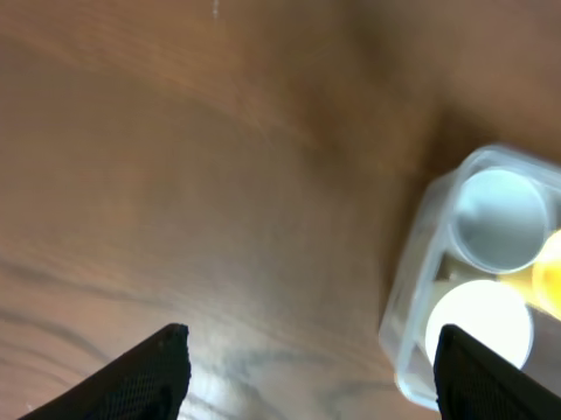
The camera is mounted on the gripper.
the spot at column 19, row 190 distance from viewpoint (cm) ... 35.2
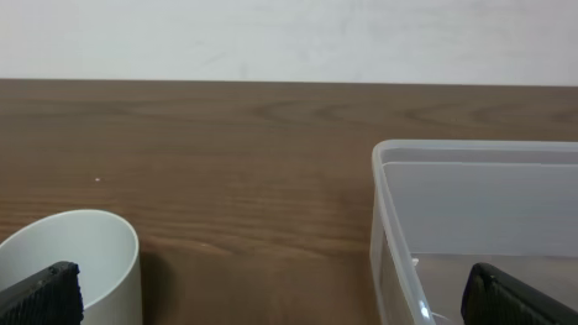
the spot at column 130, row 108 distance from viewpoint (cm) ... 52.8
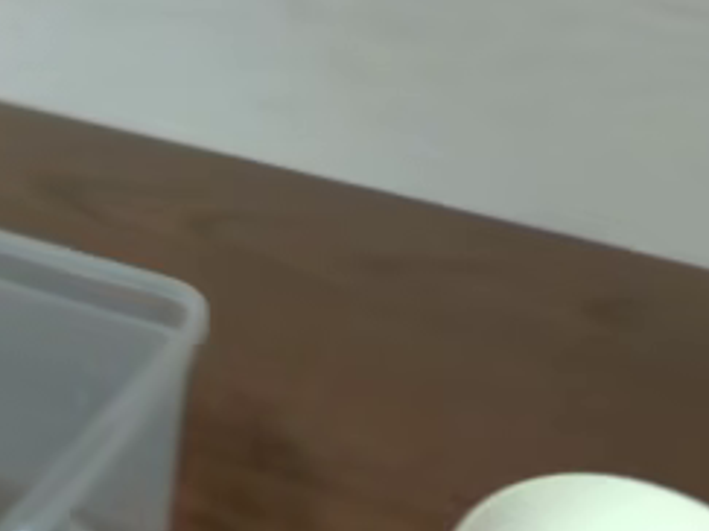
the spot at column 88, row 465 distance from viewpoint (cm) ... 22.9
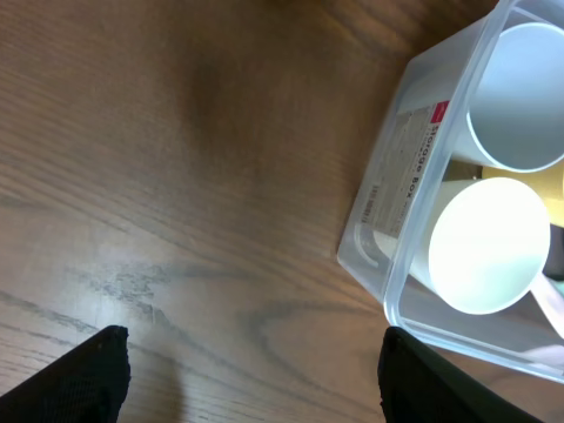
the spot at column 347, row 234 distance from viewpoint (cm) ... 28.2
